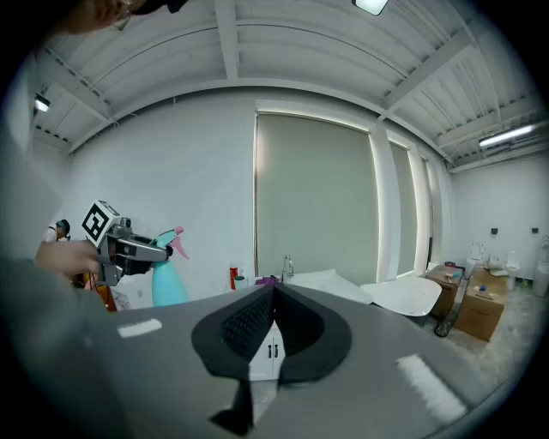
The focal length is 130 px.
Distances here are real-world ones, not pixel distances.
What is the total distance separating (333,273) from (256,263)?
2.360 feet

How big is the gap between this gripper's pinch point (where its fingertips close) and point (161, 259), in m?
0.237

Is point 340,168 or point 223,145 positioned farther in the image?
point 340,168

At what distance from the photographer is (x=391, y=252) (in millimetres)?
1213

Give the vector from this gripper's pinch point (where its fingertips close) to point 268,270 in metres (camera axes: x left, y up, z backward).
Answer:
(0.055, -0.432, -1.075)

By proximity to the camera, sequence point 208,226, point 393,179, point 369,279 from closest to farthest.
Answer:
point 208,226 → point 393,179 → point 369,279

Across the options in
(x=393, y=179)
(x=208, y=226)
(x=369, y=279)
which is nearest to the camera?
(x=208, y=226)

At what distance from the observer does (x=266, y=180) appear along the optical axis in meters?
1.194

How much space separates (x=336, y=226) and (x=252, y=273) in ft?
3.150

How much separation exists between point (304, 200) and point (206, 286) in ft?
3.902

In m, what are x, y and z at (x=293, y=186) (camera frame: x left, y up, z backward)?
(-0.179, 0.323, -1.235)

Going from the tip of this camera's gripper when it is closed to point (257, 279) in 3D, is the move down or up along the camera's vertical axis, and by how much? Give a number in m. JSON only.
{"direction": "down", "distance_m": 0.430}

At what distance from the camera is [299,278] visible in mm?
1038

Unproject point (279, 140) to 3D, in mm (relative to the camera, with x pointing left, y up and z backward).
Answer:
(-39, 828, -1228)

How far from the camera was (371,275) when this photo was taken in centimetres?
138.2

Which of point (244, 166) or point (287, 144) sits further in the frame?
point (287, 144)

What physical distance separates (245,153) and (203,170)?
38.6 cm

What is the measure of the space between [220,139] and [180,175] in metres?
0.473

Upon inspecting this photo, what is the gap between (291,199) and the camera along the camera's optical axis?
1228 millimetres

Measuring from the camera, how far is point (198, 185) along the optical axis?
96.1cm

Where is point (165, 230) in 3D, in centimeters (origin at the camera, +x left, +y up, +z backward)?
(93.6, -9.1, -90.3)

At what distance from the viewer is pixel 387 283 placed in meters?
1.118

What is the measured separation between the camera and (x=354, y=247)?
1340 millimetres

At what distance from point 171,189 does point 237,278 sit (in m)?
0.910

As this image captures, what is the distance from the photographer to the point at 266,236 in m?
1.182

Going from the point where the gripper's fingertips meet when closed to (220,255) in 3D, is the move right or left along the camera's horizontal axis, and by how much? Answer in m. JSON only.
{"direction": "left", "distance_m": 0.438}

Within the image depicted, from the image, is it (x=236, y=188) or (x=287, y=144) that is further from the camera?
(x=287, y=144)
